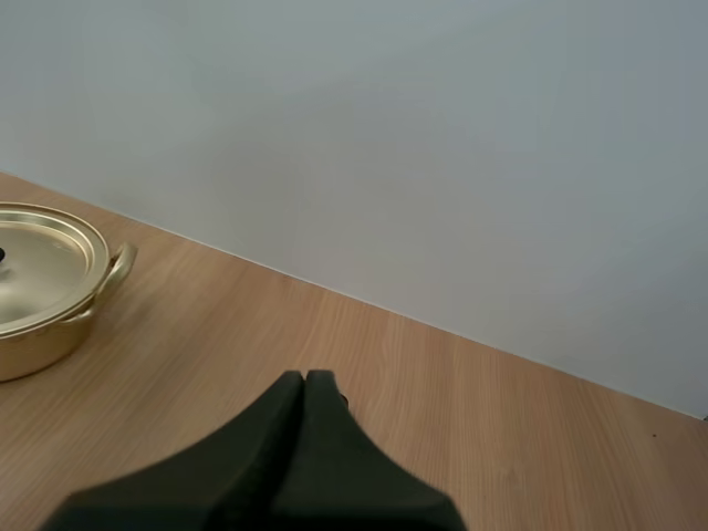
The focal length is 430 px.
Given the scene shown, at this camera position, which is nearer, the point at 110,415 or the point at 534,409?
the point at 110,415

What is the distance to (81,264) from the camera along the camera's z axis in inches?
14.34

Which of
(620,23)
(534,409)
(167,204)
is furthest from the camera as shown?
(167,204)

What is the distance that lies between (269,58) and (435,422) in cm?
37.7

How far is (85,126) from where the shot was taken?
46.9cm

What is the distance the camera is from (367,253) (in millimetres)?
487

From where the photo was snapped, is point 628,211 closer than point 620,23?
No

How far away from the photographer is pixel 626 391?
1.715 ft

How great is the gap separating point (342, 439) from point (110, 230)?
0.52 m

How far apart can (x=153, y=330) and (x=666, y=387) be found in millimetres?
580

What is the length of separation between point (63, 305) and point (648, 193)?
504 mm

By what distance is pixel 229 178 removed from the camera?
468 mm

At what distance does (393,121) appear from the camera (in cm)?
39.9

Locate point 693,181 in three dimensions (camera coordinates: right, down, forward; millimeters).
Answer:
(299, -78, 378)

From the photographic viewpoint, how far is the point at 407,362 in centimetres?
46.9

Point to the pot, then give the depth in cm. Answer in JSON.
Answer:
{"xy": [44, 277], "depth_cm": 34.0}

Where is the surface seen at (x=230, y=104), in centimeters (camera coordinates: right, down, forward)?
(-12.5, -16.4, 42.2)

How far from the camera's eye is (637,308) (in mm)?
458
